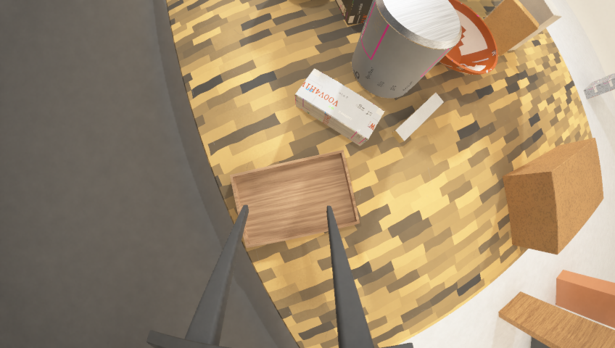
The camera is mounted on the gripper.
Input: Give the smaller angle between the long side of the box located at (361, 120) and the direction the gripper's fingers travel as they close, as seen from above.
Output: 32°
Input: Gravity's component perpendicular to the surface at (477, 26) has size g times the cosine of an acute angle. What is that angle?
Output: 65°
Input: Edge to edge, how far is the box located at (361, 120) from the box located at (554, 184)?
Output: 19 cm
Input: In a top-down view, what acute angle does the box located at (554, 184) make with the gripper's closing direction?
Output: 17°
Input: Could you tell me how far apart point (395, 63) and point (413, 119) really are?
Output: 8 cm
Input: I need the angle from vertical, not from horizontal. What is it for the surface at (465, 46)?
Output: 42°
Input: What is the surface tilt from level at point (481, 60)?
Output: 56°
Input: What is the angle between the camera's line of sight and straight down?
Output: 4°
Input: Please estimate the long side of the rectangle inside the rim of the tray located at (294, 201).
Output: 11 cm
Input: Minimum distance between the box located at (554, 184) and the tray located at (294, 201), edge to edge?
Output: 21 cm
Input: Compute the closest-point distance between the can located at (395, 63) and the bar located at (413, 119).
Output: 2 cm
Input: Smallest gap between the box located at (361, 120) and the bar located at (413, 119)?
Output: 2 cm
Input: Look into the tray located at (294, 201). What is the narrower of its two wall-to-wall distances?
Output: 7 cm
